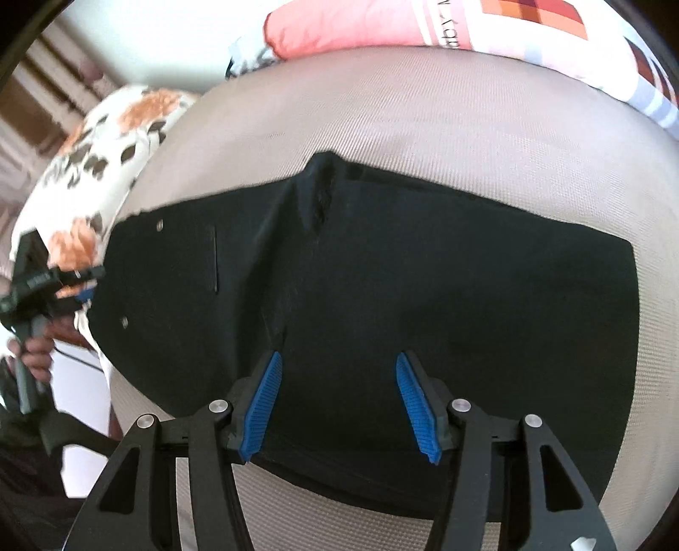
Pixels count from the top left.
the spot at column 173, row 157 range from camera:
36cm
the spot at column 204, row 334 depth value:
18cm
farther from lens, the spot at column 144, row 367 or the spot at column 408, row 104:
the spot at column 408, row 104
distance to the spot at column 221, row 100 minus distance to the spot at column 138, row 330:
20cm
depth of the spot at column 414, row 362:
10cm
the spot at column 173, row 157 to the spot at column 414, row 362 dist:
50cm
